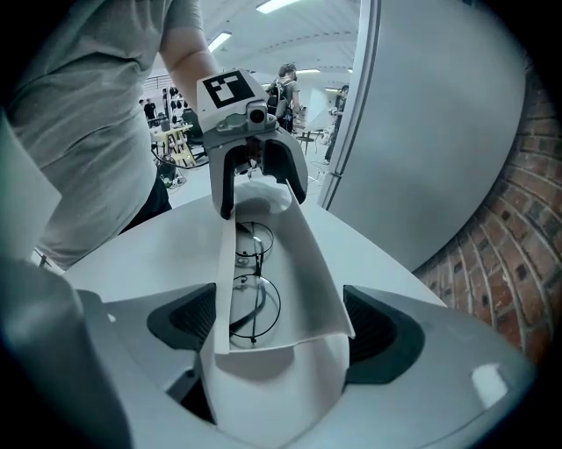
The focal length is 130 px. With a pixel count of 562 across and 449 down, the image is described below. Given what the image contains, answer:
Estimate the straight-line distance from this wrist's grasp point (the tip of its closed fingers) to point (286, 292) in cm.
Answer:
3.0

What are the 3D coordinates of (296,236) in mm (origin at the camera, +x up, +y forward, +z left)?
(-19, 170, -21)

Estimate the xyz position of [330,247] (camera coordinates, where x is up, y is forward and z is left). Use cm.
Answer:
(-3.5, 17.0, -6.8)

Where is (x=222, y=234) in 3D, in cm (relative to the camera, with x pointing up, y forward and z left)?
(-1.7, 16.7, 7.6)

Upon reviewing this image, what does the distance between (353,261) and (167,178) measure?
2307 mm

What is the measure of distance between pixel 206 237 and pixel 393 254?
678mm

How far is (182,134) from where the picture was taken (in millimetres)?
1700

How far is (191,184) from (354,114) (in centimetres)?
201.6

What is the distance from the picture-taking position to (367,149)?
0.37m

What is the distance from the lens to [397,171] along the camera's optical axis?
0.33 m

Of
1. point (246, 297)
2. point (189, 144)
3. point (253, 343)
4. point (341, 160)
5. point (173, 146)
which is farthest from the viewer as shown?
point (189, 144)

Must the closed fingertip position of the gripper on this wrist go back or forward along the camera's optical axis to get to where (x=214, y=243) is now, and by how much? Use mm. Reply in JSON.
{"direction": "forward", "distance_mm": 51}

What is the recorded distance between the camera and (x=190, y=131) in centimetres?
192.6

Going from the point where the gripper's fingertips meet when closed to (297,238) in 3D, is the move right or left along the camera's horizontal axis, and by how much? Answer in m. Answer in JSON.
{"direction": "right", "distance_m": 0.029}

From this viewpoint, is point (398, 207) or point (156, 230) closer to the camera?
point (156, 230)

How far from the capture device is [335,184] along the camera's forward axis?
0.53 metres

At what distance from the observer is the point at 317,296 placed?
0.12m

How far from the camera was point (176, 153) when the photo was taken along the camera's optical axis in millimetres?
1820

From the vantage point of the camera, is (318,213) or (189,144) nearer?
(318,213)

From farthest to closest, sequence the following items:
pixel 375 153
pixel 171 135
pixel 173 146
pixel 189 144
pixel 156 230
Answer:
pixel 189 144
pixel 173 146
pixel 171 135
pixel 375 153
pixel 156 230

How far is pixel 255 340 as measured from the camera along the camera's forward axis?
90 millimetres

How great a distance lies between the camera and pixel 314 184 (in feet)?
6.42

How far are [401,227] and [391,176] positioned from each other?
0.20 metres

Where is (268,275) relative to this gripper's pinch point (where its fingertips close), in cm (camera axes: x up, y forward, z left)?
(-0.6, 3.0, 0.6)

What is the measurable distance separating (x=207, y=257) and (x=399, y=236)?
62.4cm

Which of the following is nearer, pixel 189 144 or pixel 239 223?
pixel 239 223

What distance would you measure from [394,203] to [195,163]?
8.974 feet
